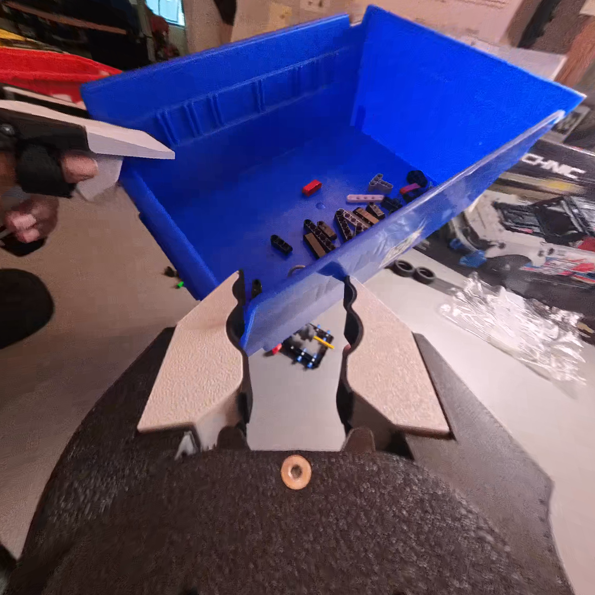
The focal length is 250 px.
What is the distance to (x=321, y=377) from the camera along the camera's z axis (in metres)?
0.320

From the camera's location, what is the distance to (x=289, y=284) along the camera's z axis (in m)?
0.114

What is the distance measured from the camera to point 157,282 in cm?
38.0

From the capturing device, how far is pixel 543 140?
1.336 ft

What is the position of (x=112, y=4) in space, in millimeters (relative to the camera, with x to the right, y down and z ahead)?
(-1724, -2730, 2324)

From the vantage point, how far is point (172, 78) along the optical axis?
0.191m

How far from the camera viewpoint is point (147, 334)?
0.316 meters

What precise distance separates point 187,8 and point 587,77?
5021 mm

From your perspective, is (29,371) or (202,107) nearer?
(202,107)

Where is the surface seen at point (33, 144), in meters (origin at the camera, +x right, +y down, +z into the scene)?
(-0.166, -0.096, 0.157)

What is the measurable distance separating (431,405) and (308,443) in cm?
23.4

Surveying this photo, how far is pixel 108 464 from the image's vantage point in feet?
0.178

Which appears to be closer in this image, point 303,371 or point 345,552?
point 345,552

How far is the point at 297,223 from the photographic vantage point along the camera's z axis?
0.813ft

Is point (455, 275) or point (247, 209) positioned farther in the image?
point (455, 275)

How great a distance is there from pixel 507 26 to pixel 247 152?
0.388m

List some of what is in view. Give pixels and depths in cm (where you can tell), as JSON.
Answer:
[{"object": "small black partial build", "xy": [307, 349], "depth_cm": 34.6}, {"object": "clear plastic bag", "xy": [515, 328]}]

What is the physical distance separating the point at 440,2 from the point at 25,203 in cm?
54.1
